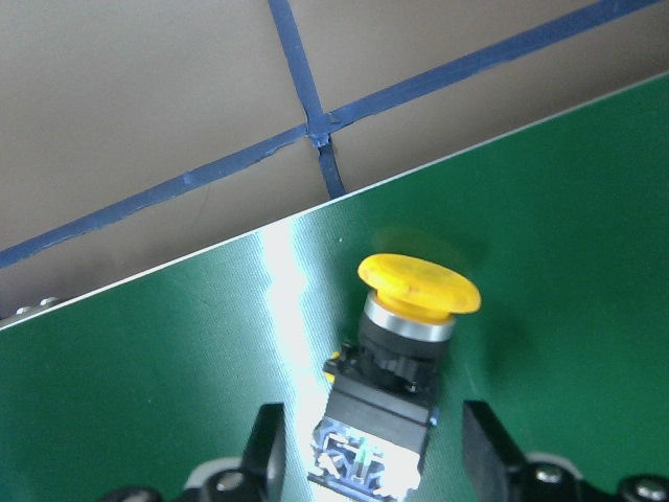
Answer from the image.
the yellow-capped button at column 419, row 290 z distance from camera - 15.4 centimeters
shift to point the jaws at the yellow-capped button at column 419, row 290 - right 1.4 centimeters; up 4.7 centimeters
